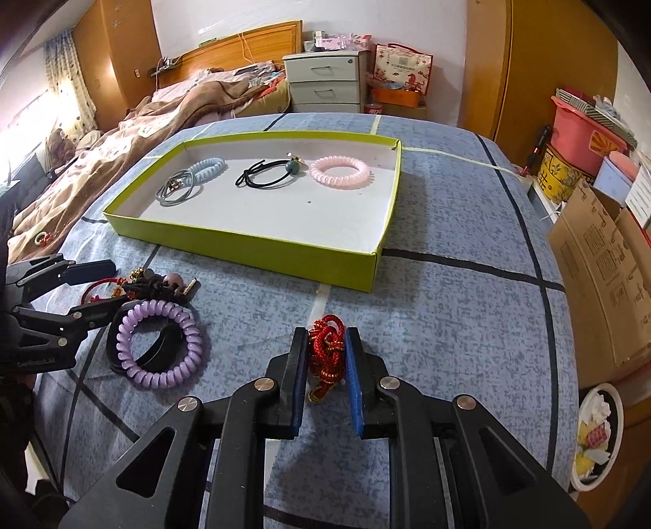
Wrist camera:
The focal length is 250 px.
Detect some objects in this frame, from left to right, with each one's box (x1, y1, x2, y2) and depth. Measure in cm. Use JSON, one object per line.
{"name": "green shallow box", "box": [104, 131, 401, 292], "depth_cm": 18.0}
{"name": "black hair tie", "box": [106, 300, 184, 375], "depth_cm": 11.6}
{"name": "purple spiral hair tie", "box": [116, 300, 203, 389], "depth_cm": 11.2}
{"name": "black hair tie", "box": [235, 158, 300, 189], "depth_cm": 21.8}
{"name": "white drawer cabinet", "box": [284, 50, 369, 113], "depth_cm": 100.8}
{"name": "pink spiral hair tie", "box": [310, 156, 370, 188], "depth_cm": 21.5}
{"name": "cardboard box", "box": [382, 103, 427, 120], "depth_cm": 121.4}

